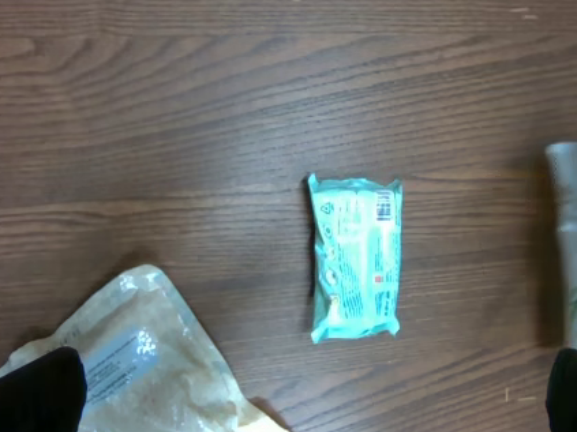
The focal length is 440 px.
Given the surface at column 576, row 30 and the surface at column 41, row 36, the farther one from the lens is the surface at column 576, row 30.
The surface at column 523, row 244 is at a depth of 16 in.
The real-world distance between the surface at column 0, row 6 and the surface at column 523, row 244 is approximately 18 in.
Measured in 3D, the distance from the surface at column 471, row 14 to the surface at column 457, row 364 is 12 in.
